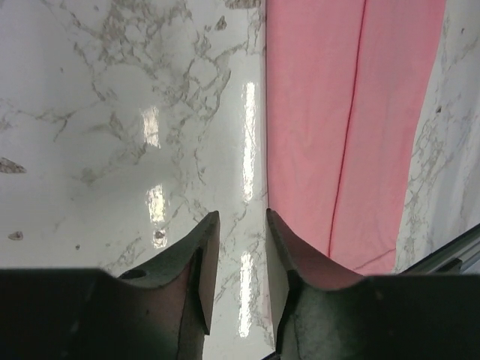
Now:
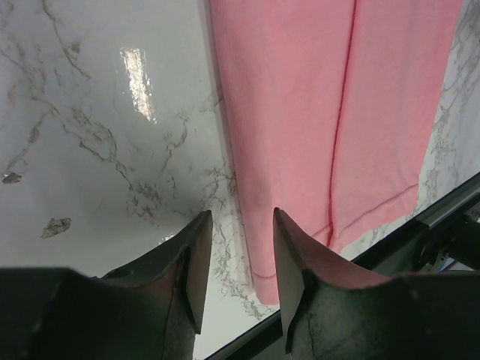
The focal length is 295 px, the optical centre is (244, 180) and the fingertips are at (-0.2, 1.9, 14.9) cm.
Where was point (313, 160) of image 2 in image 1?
[318, 230]
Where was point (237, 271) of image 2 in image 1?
[262, 306]
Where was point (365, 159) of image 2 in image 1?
[354, 229]
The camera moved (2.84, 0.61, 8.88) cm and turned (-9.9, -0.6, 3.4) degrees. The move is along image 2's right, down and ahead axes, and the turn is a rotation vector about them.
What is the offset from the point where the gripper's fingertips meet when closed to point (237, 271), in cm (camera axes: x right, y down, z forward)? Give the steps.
Same point in image 1: (262, 306)
Lens distortion: small
With the camera's turn undone = (262, 306) rotated by (9.9, 0.6, -3.4) degrees = (270, 248)
Parallax in x = 270 − 237 = 33 px
Pixels from centre = 270 − 244 = 26 px
Depth = (focal length × move right − pixels from centre × move ahead) / parallax = (295 × 2.84 − 26 × 8.88) / 33 = (837.8 − 230.88) / 33 = 606.92 / 33 = 18.4 cm
Right of the camera = (x − centre x) × depth / focal length = (237 − 244) × 18.4 / 295 = -0.4 cm
Down from the camera = (y − centre y) × depth / focal length = (271 − 180) × 18.4 / 295 = 5.7 cm
From the fingertips = (right, down, depth) − fingertips = (-0.4, 5.7, 18.4) − (-0.2, 1.9, 14.9) = (-0.2, 3.8, 3.5) cm
Is that point where the fingertips would close? no
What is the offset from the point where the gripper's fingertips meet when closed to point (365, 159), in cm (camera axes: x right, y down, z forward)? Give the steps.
Same point in image 1: (354, 229)
Lens distortion: small
With the camera's turn undone = (354, 229) rotated by (9.9, 0.6, -3.4) degrees = (357, 171)
Parallax in y = 171 − 159 = 12 px
Pixels from centre = 171 − 180 = -9 px
Depth = (focal length × move down − pixels from centre × move ahead) / parallax = (295 × 0.61 − (-9) × 8.88) / 12 = (179.95 − (-79.92)) / 12 = 259.87 / 12 = 21.7 cm
Right of the camera = (x − centre x) × depth / focal length = (365 − 244) × 21.7 / 295 = 8.9 cm
Down from the camera = (y − centre y) × depth / focal length = (159 − 180) × 21.7 / 295 = -1.5 cm
From the fingertips = (right, down, depth) − fingertips = (8.9, -1.5, 21.7) − (-0.2, 1.9, 14.9) = (9.1, -3.4, 6.8) cm
Is that point where the fingertips would close? no
